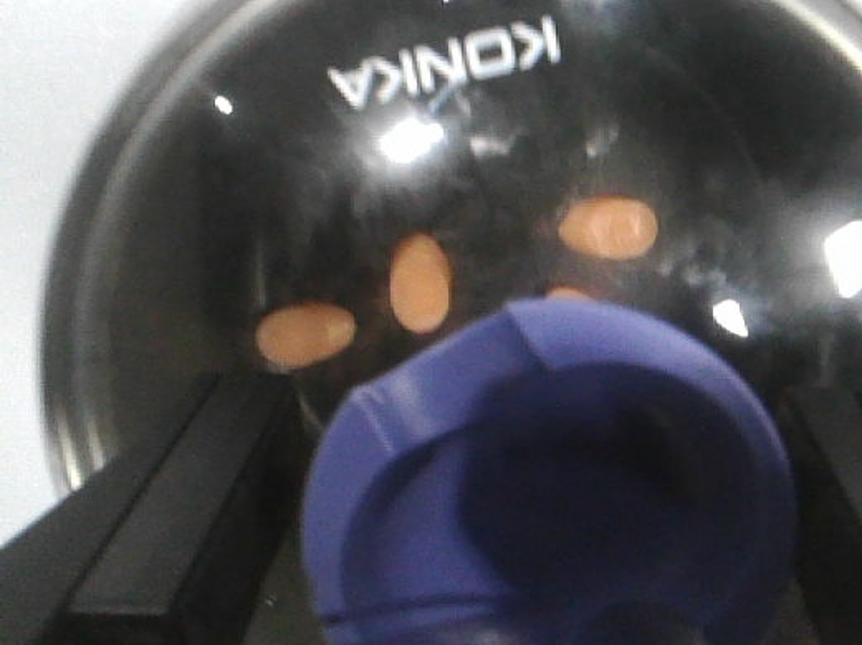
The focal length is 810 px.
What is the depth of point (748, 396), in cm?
9.7
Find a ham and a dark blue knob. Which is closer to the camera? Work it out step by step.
Ham: pixel (611, 227), depth ≈ 22.6 cm
Dark blue knob: pixel (555, 495), depth ≈ 9.9 cm
Compare the depths: 9.9 < 22.6
Closer to the camera: dark blue knob
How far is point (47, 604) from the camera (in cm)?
6.7
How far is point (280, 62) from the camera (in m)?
0.14
